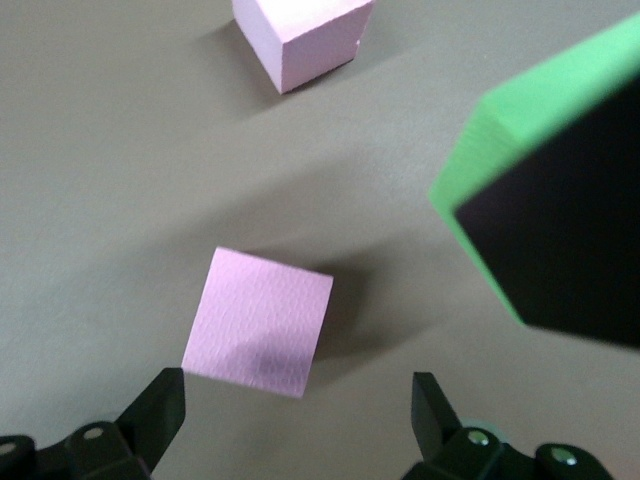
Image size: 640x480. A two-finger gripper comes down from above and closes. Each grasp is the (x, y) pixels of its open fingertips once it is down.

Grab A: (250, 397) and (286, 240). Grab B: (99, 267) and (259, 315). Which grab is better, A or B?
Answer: A

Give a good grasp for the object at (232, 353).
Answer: [[189, 297], [333, 334]]

